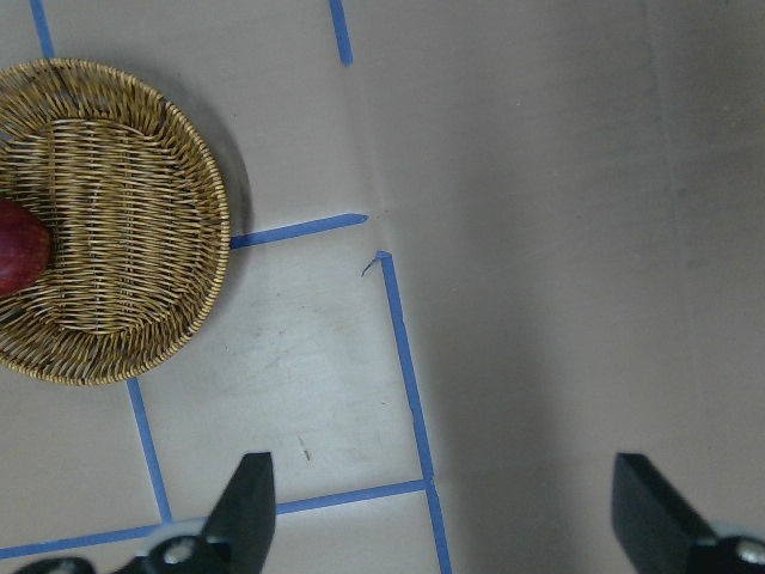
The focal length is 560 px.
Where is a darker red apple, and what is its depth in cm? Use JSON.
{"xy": [25, 238], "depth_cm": 42.8}
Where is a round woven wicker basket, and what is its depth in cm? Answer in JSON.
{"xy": [102, 158], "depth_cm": 45.2}
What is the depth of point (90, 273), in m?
0.464
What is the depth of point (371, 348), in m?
0.472
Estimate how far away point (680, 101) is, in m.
0.436
